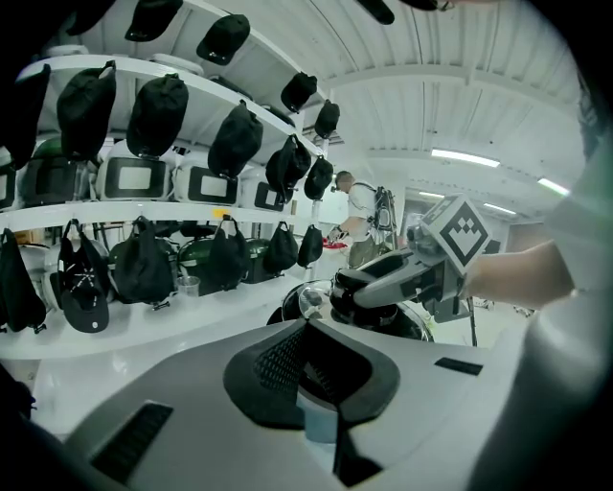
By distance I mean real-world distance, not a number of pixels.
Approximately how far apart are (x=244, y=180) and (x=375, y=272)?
2.564 ft

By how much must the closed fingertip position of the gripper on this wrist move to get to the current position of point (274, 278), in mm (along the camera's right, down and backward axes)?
(-212, 154, -818)

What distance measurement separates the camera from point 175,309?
439 millimetres

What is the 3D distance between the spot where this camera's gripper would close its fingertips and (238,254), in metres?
0.410

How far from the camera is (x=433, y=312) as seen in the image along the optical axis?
0.148m

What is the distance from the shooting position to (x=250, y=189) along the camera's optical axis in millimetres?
720

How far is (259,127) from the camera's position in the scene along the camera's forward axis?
368 millimetres

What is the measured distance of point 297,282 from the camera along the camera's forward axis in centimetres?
95.2

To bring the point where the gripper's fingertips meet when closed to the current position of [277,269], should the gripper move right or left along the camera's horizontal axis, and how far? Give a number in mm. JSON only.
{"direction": "left", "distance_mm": 140}

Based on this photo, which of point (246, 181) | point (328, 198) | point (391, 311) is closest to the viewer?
point (391, 311)

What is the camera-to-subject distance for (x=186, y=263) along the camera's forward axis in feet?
1.682

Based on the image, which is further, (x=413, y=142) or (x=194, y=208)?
(x=413, y=142)

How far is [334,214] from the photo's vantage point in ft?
14.644

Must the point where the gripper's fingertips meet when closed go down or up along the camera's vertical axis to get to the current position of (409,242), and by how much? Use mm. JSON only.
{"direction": "up", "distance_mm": 61}

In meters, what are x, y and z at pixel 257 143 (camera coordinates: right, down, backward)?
(-0.151, -0.326, -0.385)

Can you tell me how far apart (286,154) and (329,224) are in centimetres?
412.8

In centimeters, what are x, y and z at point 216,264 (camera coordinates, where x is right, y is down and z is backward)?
(-28.9, 5.6, -42.9)

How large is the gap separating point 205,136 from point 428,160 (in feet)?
12.194

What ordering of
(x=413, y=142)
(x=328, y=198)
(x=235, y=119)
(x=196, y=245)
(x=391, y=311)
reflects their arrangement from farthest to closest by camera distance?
1. (x=328, y=198)
2. (x=413, y=142)
3. (x=196, y=245)
4. (x=235, y=119)
5. (x=391, y=311)

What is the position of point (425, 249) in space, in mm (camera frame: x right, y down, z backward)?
(153, 3, -153)

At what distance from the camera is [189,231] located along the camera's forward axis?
1.863m

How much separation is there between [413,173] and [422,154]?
3.718 ft

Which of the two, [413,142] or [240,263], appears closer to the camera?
[240,263]

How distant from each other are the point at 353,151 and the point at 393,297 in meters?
3.616

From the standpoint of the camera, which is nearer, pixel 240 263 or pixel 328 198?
pixel 240 263

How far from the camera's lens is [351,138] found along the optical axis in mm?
2412

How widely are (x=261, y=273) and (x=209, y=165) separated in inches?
23.73
